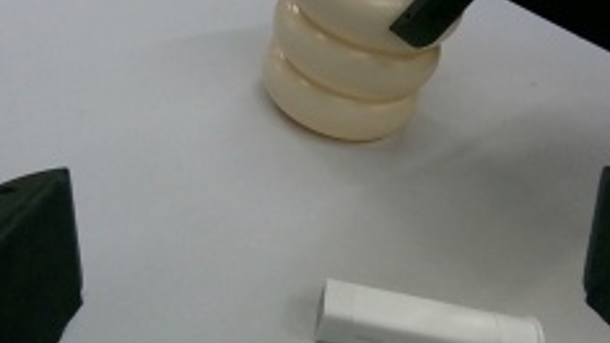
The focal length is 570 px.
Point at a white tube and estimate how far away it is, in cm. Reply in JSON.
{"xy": [432, 331], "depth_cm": 22.4}
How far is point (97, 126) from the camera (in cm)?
31.4
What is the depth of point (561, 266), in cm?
30.2
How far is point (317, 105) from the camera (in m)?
0.328
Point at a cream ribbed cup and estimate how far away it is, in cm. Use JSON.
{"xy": [341, 71], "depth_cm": 31.1}
